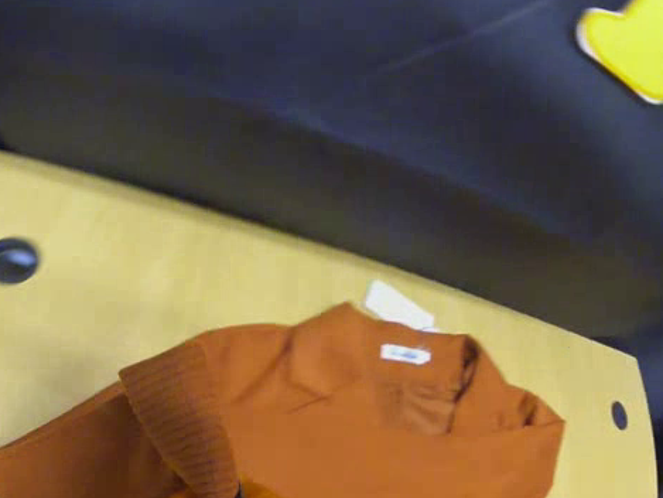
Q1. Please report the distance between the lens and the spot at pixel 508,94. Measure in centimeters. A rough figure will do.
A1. 29 centimeters

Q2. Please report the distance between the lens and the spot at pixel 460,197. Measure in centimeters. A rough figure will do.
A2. 38 centimeters

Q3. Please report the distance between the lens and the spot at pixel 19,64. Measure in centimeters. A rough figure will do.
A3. 26 centimeters

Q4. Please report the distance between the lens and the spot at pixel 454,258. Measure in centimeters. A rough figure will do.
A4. 47 centimeters

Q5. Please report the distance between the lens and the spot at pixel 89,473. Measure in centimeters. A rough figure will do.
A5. 23 centimeters

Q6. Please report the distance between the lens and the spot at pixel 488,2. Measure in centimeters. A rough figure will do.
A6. 24 centimeters

